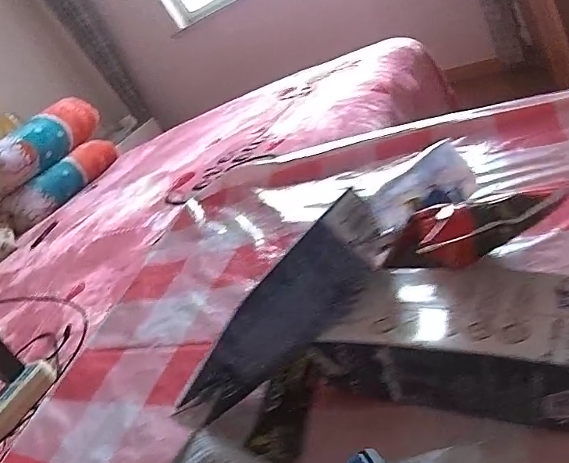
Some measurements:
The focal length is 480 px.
Tell me: pixel (204, 218) or pixel (193, 39), which is nearer the camera?
=> pixel (204, 218)
Pixel (83, 148) vs pixel (334, 56): is the first one nearer the camera?
=> yes
Is it the case that pixel (53, 116) is closer to the camera than pixel (524, 140)?
=> no
Pixel (53, 116) is how far from pixel (524, 140)?
=> 2.13m
Distance of pixel (392, 344) from the lens?
=> 0.19m
I want to know how far pixel (204, 218) is from pixel (193, 39).
=> 2.62m
